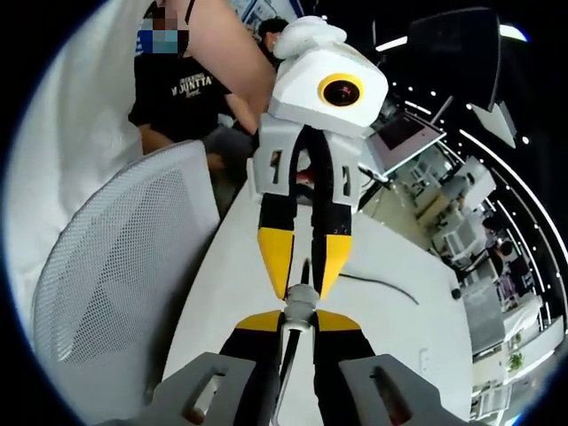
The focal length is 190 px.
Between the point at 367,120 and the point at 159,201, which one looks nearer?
the point at 367,120

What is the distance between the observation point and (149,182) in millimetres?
178

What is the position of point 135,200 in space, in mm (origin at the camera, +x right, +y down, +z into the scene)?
(-181, -23, 162)

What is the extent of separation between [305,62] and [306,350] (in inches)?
13.89

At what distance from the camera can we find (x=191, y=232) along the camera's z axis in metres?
0.280

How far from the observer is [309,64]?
0.081m

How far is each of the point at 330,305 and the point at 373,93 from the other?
0.345 m

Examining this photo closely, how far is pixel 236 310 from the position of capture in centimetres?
25.5

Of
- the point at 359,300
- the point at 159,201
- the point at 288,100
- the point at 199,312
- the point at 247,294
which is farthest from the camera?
the point at 359,300

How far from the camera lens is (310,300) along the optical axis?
11.3 cm

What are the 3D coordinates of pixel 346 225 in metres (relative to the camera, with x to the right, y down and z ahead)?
(0.040, 0.004, 0.132)

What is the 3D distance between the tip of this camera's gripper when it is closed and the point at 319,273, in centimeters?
2.9

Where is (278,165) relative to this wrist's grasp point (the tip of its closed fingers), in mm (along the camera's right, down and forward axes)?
(-13, -100, 1)

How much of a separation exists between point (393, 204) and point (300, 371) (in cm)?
312.1

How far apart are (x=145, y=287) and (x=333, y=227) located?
0.804 ft

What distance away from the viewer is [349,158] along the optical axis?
0.471 ft

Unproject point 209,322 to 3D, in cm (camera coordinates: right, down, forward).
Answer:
(-11.8, 14.9, 22.4)

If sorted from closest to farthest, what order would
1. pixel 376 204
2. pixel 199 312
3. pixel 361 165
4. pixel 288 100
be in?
pixel 288 100, pixel 199 312, pixel 361 165, pixel 376 204

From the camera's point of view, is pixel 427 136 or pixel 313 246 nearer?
pixel 313 246

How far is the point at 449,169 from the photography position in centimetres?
343.1

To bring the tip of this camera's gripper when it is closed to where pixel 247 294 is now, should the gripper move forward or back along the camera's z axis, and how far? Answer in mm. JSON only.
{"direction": "forward", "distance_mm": 155}

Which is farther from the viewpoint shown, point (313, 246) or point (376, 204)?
point (376, 204)

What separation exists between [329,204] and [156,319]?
281 millimetres

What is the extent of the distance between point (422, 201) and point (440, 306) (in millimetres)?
3385

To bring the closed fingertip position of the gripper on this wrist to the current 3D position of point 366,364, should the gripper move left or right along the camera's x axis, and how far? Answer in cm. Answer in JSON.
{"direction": "right", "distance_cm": 2.3}

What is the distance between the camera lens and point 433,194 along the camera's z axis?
275.7 centimetres

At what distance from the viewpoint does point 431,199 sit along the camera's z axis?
274.7cm
